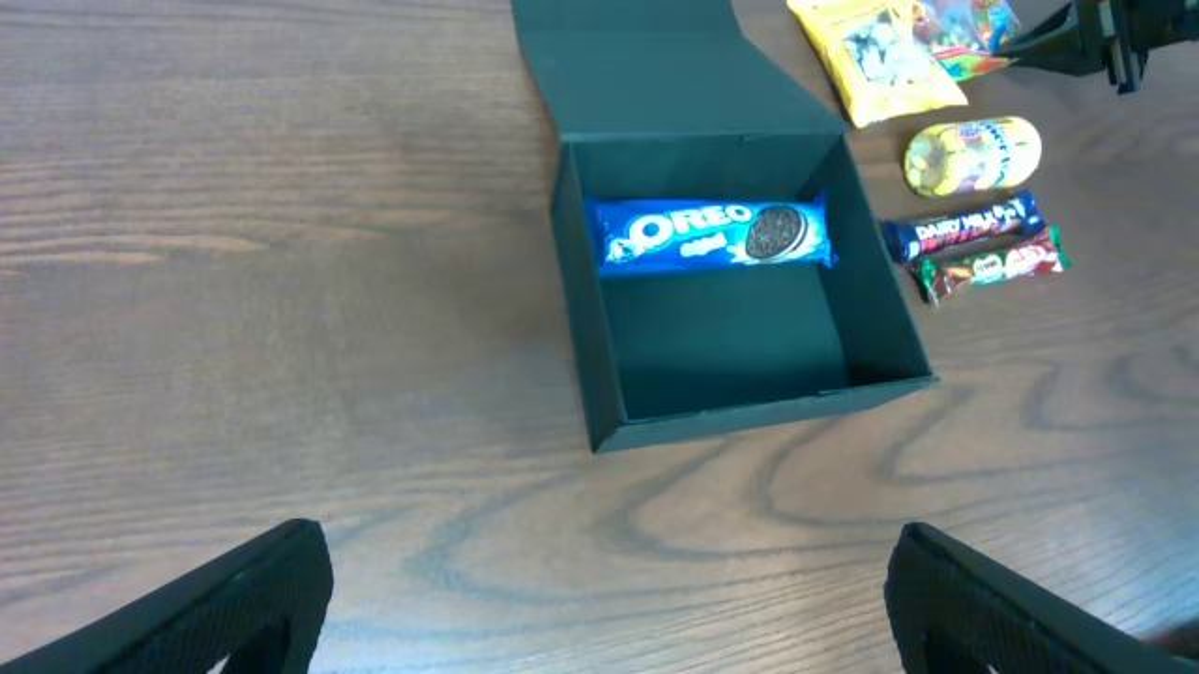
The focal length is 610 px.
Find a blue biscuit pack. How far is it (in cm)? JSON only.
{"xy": [664, 234], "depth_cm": 40.6}
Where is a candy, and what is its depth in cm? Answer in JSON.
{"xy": [1031, 259], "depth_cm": 47.4}
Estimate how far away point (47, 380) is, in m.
0.346
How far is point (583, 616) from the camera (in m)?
0.354
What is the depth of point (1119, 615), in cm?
41.3
